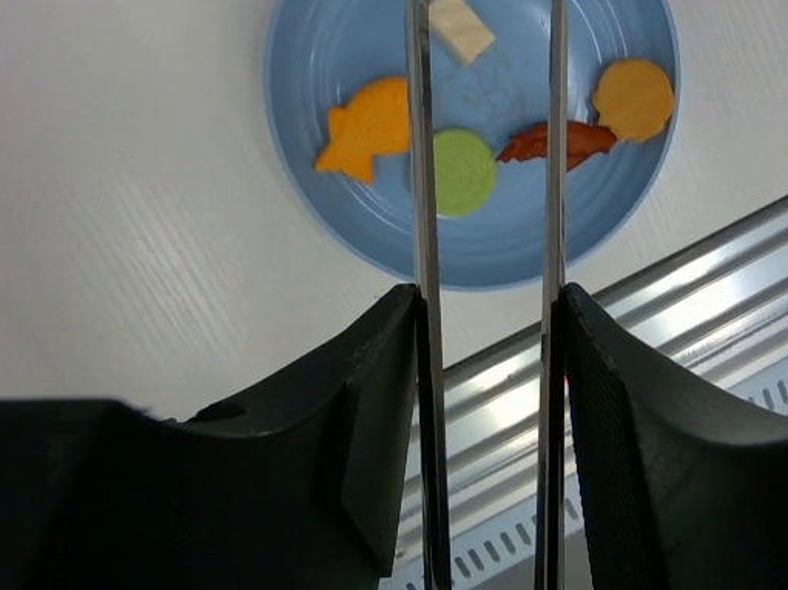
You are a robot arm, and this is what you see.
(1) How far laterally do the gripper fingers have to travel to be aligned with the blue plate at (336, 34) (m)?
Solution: left by 0.072
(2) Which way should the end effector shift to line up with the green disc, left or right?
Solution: left
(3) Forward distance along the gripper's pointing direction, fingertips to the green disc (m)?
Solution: 0.140
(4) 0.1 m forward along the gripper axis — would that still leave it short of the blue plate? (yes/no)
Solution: Yes
